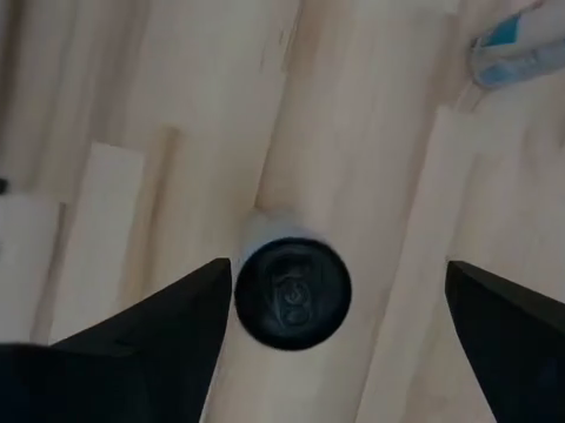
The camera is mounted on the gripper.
Can you estimate how far point (271,162) is from point (290,56)?
1) 8.8 cm 2) 2.5 cm 3) 1.3 cm 4) 4.7 cm
Answer:
1) 8.8 cm
What's the camera depth reading for point (88,33)?
1) 68.9 cm 2) 104.5 cm 3) 29.9 cm 4) 45.4 cm
Answer:
3) 29.9 cm
Where along the depth axis is point (330,183), counting from the camera?
1) 63.6 cm 2) 32.9 cm
Answer:
2) 32.9 cm
Please compute the straight-line distance between point (330,183) and point (88,33).
1) 33.3 cm 2) 21.9 cm
Answer:
2) 21.9 cm
Quick sanity check: point (429,25) more than 20 cm out from the camera?
1) Yes 2) No
Answer:
1) Yes
How far is it from point (460,370) over to point (429,25)?
1) 46.5 cm 2) 32.8 cm 3) 23.1 cm 4) 16.3 cm
Answer:
2) 32.8 cm
How far into the scene is point (290,56), counting from the camera?
1) 59.2 cm 2) 31.5 cm
Answer:
2) 31.5 cm
Could you estimate how far point (564,103) is from the camera?
1) 18.2 cm 2) 34.4 cm
Answer:
2) 34.4 cm
